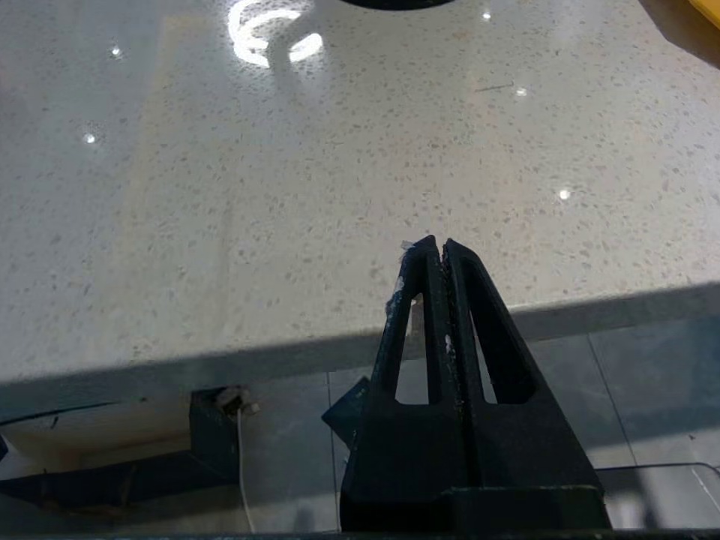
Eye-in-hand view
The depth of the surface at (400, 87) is 0.291 m.
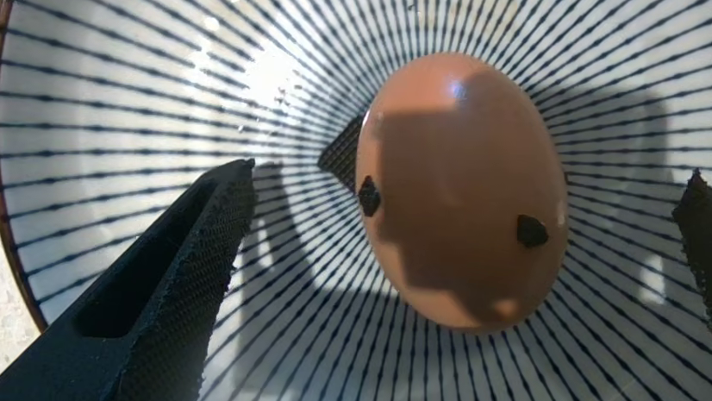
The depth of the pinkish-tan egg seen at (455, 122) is 0.101 m.
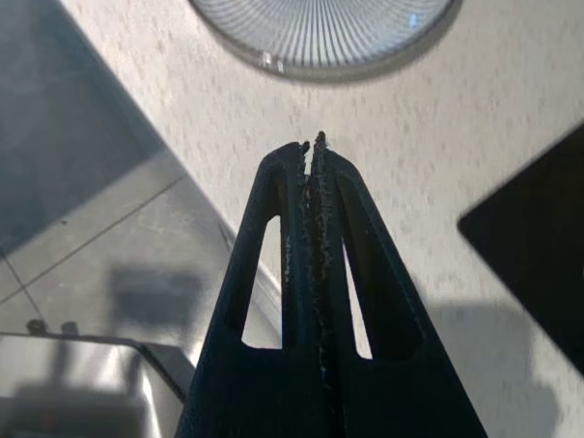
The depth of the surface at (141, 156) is 1.240 m.
